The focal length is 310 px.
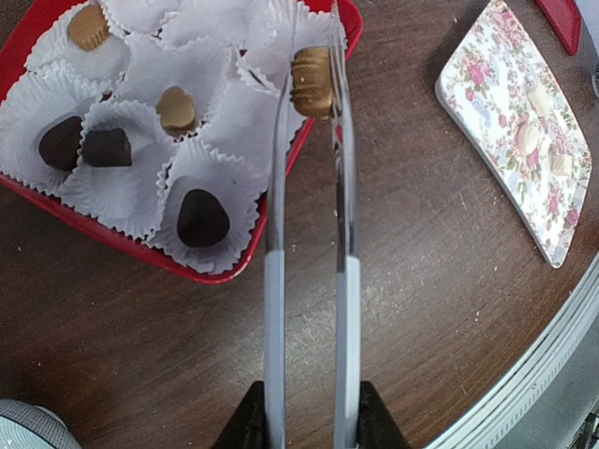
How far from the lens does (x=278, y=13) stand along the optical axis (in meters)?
0.175

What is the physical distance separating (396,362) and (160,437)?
0.209 metres

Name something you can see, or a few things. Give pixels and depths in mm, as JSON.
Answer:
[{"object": "red box", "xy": [103, 238], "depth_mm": 133}, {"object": "tan chocolate", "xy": [311, 82], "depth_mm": 99}]

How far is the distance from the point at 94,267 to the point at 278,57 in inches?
7.20

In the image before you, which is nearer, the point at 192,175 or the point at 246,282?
the point at 192,175

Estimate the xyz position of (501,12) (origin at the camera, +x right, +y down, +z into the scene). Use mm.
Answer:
(237, -272, 271)

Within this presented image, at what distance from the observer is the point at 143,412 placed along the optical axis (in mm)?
190

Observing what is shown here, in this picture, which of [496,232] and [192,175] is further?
[496,232]

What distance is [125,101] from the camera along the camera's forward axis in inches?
5.98

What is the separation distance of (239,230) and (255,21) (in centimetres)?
13.9

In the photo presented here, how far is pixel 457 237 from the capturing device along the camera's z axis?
10.53 inches

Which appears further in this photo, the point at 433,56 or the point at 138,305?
the point at 433,56

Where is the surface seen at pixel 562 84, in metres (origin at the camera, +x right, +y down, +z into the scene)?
(0.385, -0.226, 0.333)

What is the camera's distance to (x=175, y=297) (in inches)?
7.64

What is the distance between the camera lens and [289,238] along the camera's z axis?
217 mm

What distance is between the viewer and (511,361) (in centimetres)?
32.3

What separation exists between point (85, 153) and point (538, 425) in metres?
0.701

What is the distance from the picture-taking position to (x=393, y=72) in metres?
0.234
